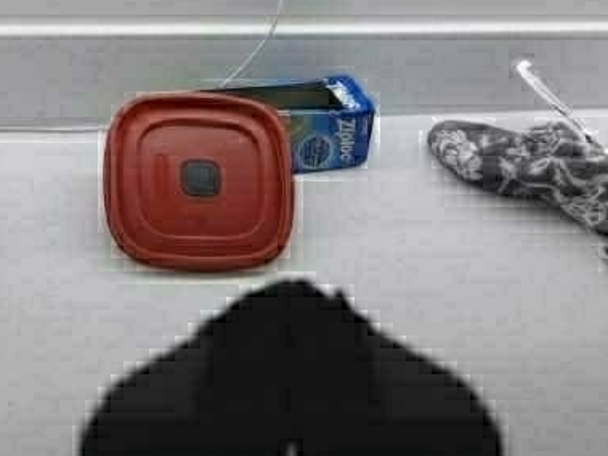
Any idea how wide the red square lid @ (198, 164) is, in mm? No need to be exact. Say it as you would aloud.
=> one hundred thirty-six millimetres
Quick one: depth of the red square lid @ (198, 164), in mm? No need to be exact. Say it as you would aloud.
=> seven hundred ninety millimetres
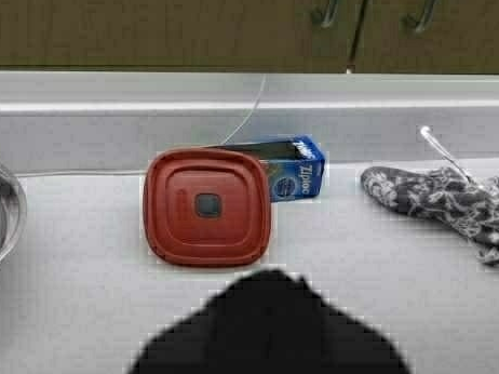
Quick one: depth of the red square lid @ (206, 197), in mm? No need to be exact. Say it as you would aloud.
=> seven hundred ninety-four millimetres
